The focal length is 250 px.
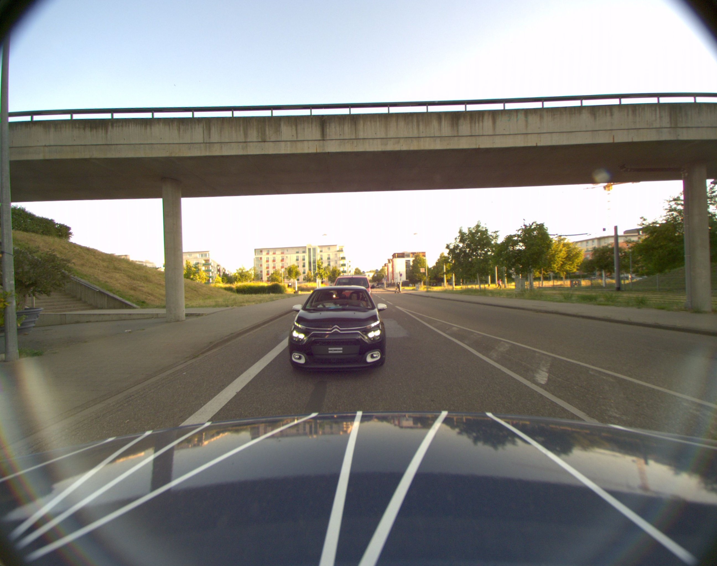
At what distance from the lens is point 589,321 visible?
983 cm

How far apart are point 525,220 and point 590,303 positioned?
1240 centimetres

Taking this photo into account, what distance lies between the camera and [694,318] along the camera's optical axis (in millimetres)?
9061

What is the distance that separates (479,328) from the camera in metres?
8.72

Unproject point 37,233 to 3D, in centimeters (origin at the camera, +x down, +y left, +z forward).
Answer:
(-384, 2368, 1849)

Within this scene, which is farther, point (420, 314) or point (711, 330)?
point (420, 314)

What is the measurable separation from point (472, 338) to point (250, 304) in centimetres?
1552

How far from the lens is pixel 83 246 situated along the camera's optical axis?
69.1ft

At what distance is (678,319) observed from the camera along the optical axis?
8.98 m

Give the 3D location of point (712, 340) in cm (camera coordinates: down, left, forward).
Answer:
(145, -931, 664)

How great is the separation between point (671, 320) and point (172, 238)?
18469mm

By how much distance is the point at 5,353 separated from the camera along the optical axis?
4.83 m

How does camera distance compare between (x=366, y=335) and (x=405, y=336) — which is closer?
(x=366, y=335)

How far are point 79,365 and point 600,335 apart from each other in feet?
42.8

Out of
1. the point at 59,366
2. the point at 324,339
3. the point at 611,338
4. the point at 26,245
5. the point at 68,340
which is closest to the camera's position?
the point at 324,339

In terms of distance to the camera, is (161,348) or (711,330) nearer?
(161,348)

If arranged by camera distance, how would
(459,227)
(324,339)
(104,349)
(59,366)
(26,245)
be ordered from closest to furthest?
(324,339) < (59,366) < (104,349) < (26,245) < (459,227)

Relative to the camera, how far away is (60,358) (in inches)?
221

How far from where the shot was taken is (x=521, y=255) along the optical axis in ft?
67.2

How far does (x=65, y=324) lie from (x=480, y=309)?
2041cm

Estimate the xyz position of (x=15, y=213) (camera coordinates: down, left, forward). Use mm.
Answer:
(-4905, 23310, 17015)

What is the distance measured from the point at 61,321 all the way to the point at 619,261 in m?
44.8

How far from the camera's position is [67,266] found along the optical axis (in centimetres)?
928
